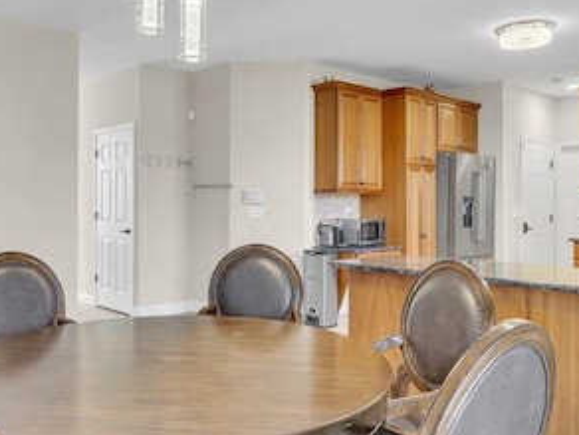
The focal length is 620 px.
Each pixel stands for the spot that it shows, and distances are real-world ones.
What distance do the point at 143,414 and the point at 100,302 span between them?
17.9 ft

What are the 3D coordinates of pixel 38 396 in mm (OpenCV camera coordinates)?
(-588, 416, 1429)

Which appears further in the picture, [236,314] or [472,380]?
[236,314]

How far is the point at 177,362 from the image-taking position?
1783 millimetres

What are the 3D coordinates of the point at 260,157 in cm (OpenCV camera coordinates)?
(-28, -57, 585)

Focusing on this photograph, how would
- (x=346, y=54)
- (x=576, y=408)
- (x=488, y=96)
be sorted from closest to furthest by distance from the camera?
(x=576, y=408) < (x=346, y=54) < (x=488, y=96)

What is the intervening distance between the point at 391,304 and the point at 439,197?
340cm

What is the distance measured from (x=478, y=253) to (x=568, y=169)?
203 centimetres

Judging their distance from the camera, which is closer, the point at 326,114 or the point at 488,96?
the point at 326,114

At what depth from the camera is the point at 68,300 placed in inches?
179

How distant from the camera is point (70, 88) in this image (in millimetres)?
4601

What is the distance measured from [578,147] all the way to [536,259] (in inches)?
56.9

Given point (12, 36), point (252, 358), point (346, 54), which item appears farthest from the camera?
point (346, 54)

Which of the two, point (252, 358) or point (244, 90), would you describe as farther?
point (244, 90)

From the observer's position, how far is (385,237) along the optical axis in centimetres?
628

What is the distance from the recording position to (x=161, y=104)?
6.05 m

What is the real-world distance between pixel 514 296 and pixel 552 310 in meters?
0.17

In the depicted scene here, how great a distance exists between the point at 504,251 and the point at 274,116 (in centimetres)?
316

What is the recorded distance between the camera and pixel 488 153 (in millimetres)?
7130

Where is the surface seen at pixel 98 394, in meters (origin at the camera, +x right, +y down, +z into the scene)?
(-0.46, 0.42, 1.46)

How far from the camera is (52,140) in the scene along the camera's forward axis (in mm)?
4515

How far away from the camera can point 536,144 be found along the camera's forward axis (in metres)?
7.59

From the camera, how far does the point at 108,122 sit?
21.0 ft
